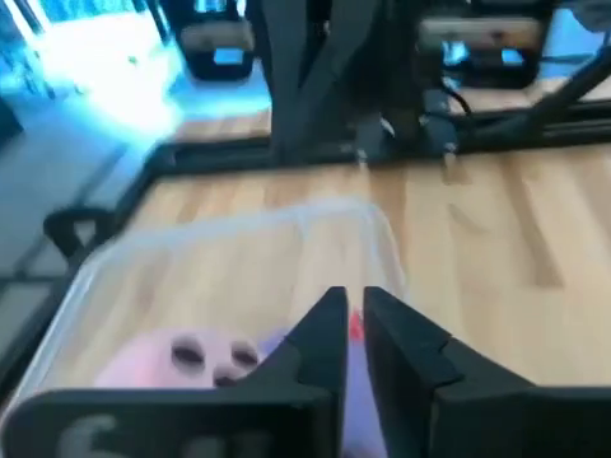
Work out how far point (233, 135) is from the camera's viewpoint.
~64.6 cm
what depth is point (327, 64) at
~15.7 cm
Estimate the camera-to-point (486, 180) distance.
~46.7 cm
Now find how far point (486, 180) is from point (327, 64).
~37.0 cm
